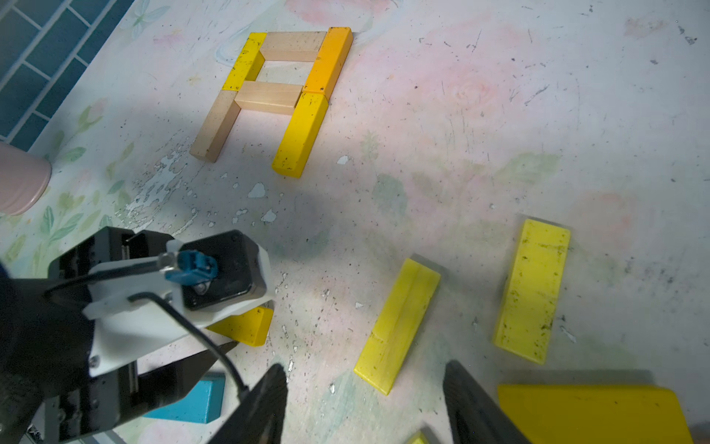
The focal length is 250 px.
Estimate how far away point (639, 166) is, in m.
0.193
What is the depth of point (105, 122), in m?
0.398
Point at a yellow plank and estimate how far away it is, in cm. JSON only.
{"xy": [324, 74], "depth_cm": 28.7}
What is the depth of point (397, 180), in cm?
23.9
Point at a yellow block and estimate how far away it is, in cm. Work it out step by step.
Location: (378, 366)
Endpoints: (378, 318), (414, 335)
Size in pixels = sqrt((414 - 378)^2 + (335 - 318)^2) = 40 px
Physical size: about 2.9 cm
Distance from the camera = focal length * physical size / size in pixels = 250 * 2.9 / 40 = 18.1 cm
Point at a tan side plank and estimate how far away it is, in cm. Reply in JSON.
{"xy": [260, 96], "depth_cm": 30.3}
